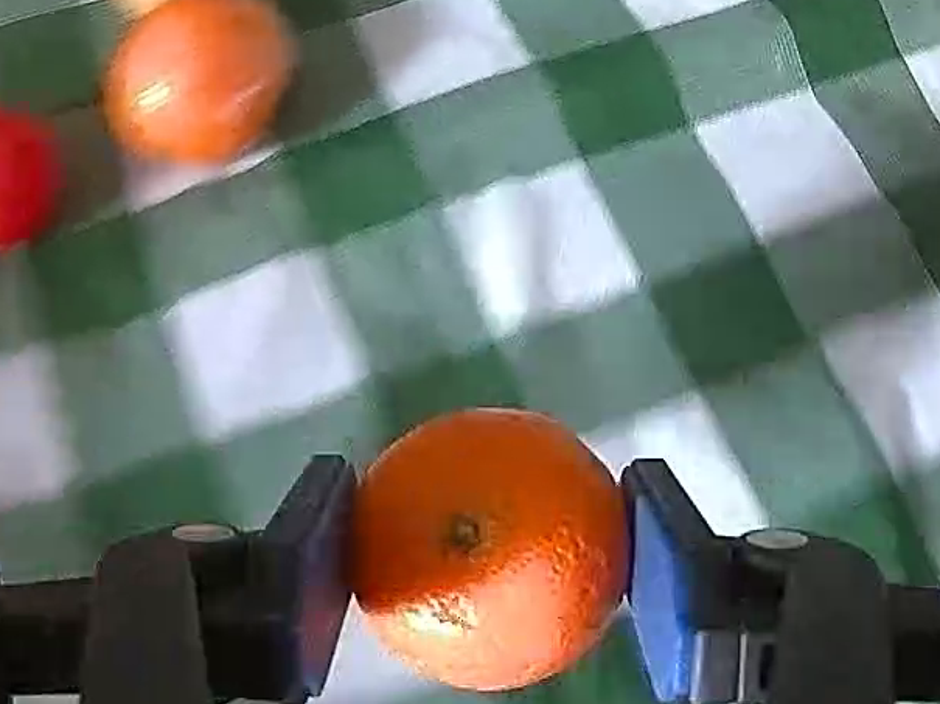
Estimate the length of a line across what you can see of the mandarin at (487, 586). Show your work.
Real size ≈ 3.5 cm
Opposite edges: (487, 409), (487, 692)
Size in pixels = 692 - 409 = 283 px
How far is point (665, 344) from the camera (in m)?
0.219
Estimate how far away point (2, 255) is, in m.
0.220
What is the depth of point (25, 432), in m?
0.200
